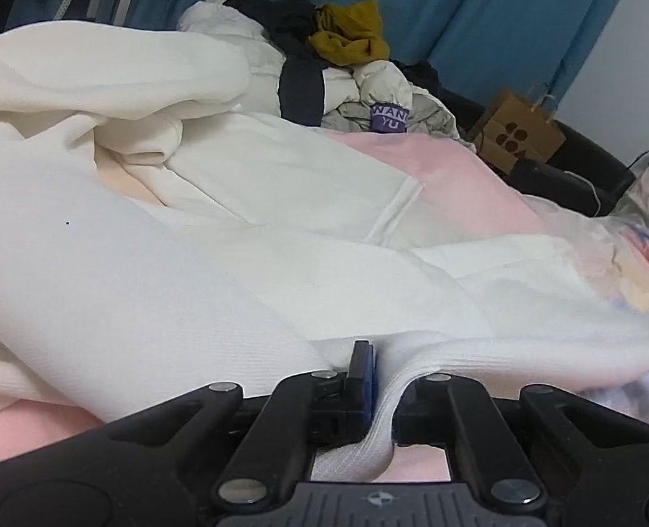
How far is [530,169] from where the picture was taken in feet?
4.018

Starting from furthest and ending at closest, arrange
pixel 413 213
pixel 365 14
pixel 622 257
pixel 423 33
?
1. pixel 423 33
2. pixel 365 14
3. pixel 622 257
4. pixel 413 213

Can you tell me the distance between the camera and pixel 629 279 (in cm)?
67.4

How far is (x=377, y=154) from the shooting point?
0.627 metres

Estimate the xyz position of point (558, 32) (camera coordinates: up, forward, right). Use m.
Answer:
(1.038, 1.724, 1.019)

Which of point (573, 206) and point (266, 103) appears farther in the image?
point (573, 206)

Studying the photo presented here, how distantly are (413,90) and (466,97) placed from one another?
2.300ft

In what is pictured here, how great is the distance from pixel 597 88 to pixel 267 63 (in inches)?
62.47

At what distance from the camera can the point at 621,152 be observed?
5.507ft

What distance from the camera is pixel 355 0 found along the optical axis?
57.23 inches

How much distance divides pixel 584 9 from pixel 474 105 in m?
0.754

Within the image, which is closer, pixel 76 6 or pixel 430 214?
pixel 430 214

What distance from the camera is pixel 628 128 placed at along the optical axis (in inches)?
64.81

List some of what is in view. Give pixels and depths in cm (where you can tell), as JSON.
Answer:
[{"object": "white garment", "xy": [139, 247]}, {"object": "brown paper bag", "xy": [520, 131], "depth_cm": 167.8}]

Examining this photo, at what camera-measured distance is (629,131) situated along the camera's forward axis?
163.9 centimetres

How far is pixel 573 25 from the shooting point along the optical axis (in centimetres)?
171.5

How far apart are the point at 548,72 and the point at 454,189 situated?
1705 mm

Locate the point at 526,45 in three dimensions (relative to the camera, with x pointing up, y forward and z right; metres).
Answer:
(0.944, 1.733, 0.847)
